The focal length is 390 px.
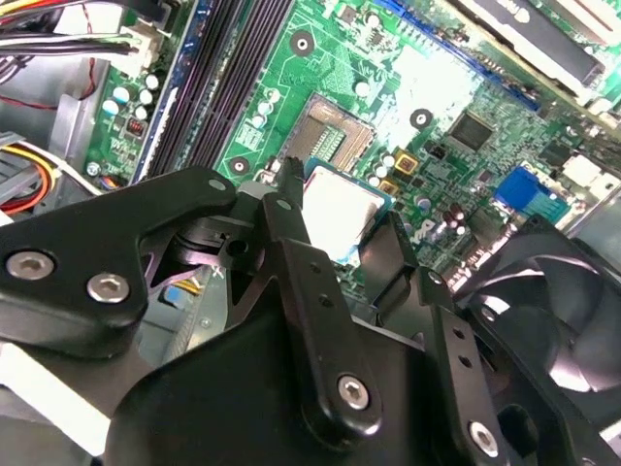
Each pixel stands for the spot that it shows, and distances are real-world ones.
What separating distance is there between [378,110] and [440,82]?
34mm

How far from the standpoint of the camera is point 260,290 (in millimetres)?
93

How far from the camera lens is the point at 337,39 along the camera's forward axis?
190 millimetres

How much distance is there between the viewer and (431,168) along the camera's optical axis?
0.742 ft

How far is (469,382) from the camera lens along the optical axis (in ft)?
0.262

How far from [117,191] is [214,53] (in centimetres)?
13.1

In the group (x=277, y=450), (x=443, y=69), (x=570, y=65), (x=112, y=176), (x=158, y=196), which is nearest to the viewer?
(x=277, y=450)

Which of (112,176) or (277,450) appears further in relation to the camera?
(112,176)

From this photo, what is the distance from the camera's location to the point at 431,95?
20.4 centimetres

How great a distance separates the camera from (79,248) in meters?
0.068

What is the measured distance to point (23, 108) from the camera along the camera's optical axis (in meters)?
0.217

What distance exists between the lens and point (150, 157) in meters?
0.200

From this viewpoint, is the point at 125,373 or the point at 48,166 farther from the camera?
the point at 48,166

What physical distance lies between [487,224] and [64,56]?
0.832 feet

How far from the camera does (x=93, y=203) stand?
7.9cm

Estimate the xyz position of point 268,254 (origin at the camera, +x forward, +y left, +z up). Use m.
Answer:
(0.094, 0.010, -0.006)

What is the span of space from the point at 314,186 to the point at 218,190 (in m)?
0.049

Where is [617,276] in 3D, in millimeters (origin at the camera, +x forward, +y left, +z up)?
(150, -121, -18)

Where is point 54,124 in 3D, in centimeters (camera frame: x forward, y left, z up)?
(21.5, 14.4, 6.0)

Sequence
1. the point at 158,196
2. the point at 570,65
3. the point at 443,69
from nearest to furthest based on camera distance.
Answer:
1. the point at 158,196
2. the point at 570,65
3. the point at 443,69

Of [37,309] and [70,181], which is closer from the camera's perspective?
[37,309]

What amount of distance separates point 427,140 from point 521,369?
0.146 metres

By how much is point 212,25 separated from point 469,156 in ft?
0.508
